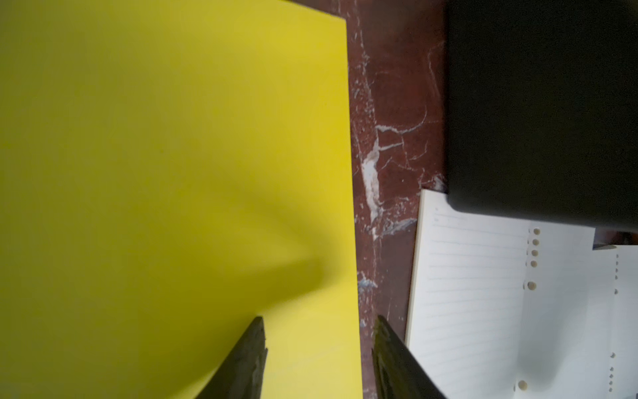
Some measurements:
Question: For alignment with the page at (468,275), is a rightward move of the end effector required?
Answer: yes

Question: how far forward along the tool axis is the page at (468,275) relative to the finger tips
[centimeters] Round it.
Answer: approx. 6 cm

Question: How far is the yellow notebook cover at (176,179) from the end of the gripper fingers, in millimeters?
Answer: approx. 80 mm

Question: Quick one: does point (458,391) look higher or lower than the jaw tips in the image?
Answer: lower

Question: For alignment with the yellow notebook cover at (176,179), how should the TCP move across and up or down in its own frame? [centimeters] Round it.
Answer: 6 cm left, 6 cm up

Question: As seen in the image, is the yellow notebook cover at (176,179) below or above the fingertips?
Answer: above

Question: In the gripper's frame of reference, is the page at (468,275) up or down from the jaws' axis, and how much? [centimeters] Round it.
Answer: 4 cm down

